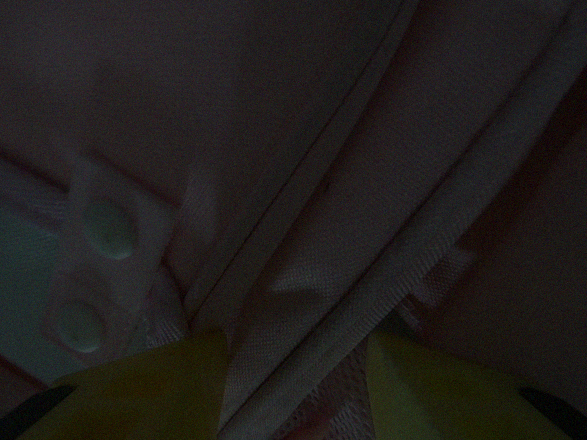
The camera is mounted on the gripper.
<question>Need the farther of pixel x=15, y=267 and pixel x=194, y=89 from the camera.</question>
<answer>pixel x=15, y=267</answer>
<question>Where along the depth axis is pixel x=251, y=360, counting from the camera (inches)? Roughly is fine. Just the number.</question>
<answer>3</answer>
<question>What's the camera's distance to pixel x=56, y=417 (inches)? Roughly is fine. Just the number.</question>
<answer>2</answer>
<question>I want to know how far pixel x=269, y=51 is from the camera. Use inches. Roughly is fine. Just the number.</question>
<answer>3</answer>
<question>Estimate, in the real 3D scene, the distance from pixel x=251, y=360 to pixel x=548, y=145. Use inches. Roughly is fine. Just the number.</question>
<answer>3</answer>
